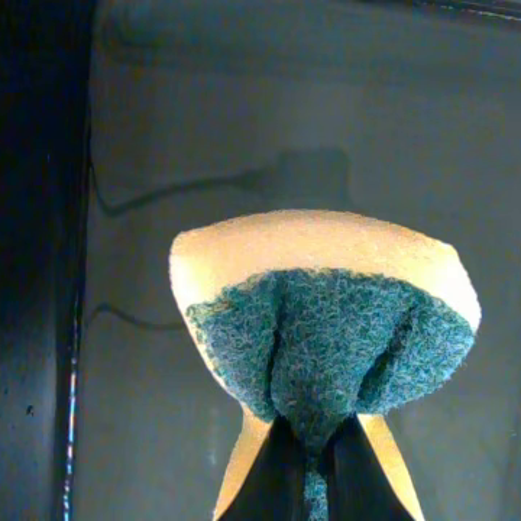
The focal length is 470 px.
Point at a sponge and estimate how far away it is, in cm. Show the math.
Position in the image: (327, 298)
Endpoints: (207, 365), (458, 365)
Span in the image = 458 - 207 = 251 px
Real span ≈ 4.4 cm
Depth = focal length · real span / span in the image = 470 · 4.4 / 251 = 8.2 cm
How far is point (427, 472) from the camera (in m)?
0.16
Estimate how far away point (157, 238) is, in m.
0.15
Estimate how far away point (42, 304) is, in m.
0.13
